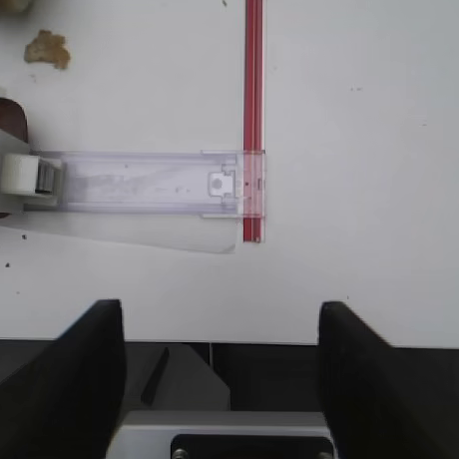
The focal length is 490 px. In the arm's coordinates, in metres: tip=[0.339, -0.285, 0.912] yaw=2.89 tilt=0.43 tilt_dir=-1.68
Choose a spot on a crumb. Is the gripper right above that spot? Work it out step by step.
Crumb: at (47, 49)
Going straight down, the gripper lands at: (236, 276)
Error right in the picture ≈ -0.110 m
Error up in the picture ≈ 0.130 m
Picture right, in the arm's axes = (cos(yaw), sin(yaw)) = (cos(2.89), sin(2.89)) = (-0.969, 0.249)
Picture up, in the arm's axes = (-sin(yaw), cos(yaw)) = (-0.249, -0.969)
Move = error right · picture right + error up · picture up = -0.110 · (-0.969, 0.249) + 0.130 · (-0.249, -0.969) = (0.074, -0.153) m
Target = tip + move = (0.339, -0.285) + (0.074, -0.153) = (0.413, -0.438) m
Length of the move = √(0.074² + (-0.153)²) = 0.170 m
Lined up (within 0.02 m)? 0.170 ≥ 0.02, so no
